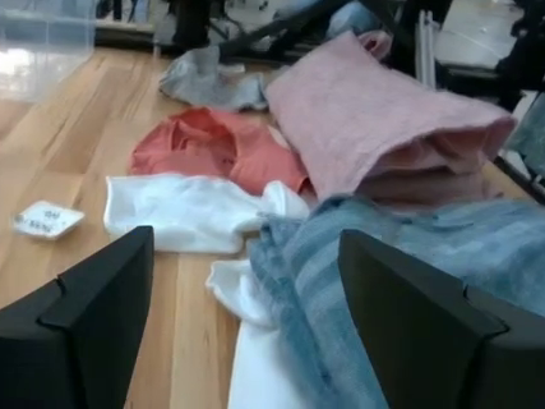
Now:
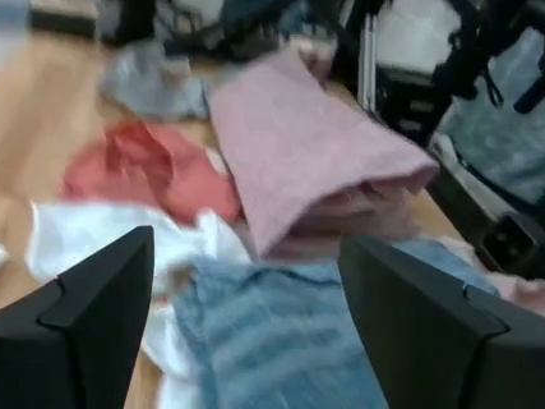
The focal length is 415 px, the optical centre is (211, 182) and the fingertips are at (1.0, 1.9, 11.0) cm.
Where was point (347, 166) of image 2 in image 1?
[418, 121]
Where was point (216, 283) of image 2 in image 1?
[290, 226]
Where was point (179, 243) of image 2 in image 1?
[245, 209]
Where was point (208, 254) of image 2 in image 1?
[278, 213]
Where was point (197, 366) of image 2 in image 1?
[276, 305]
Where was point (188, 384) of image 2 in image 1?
[266, 328]
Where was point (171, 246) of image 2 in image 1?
[237, 212]
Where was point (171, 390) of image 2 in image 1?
[249, 334]
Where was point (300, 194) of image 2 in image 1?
[369, 150]
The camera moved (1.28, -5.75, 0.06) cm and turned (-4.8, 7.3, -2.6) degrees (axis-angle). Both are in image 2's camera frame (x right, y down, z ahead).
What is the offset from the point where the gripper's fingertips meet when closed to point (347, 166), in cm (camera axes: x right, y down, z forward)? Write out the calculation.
Same point in image 1: (418, 121)
Lens distortion: small
Corrected for the turn = (418, 121) rotated by (4.8, -7.3, 2.6) degrees = (361, 97)
Shift in y = 97 - 166 = -69 px
Pixels from centre = 97 - 182 = -85 px
Depth = (focal length · move down - pixels from centre · move ahead) / shift = (415 · (-5.75) - (-85) · 0.06) / (-69) = (-2386.25 - (-5.1)) / (-69) = -2381.15 / (-69) = 34.5 cm
Right of the camera = (x - centre x) · depth / focal length = (347 - 211) · 34.5 / 415 = 11.3 cm
Down from the camera = (y - centre y) · depth / focal length = (166 - 182) · 34.5 / 415 = -1.3 cm
Offset = (right, down, depth) - fingertips = (11.3, -1.3, 34.5) - (1.0, 1.9, 11.0) = (10.3, -3.2, 23.5) cm
Would closing now pinch that exact spot? no
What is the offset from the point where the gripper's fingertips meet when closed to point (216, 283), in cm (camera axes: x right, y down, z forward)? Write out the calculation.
Same point in image 1: (290, 226)
Lens distortion: small
Corrected for the turn = (290, 226) rotated by (4.8, -7.3, 2.6) degrees = (235, 193)
Shift in y = 193 - 283 = -90 px
Pixels from centre = 193 - 182 = 11 px
Depth = (focal length · move down - pixels from centre · move ahead) / shift = (415 · (-5.75) - 11 · 0.06) / (-90) = (-2386.25 - 0.66) / (-90) = -2386.91 / (-90) = 26.5 cm
Right of the camera = (x - centre x) · depth / focal length = (216 - 211) · 26.5 / 415 = 0.3 cm
Down from the camera = (y - centre y) · depth / focal length = (283 - 182) · 26.5 / 415 = 6.4 cm
Offset = (right, down, depth) - fingertips = (0.3, 6.4, 26.5) - (1.0, 1.9, 11.0) = (-0.7, 4.5, 15.5) cm
Would closing now pinch that exact spot? no
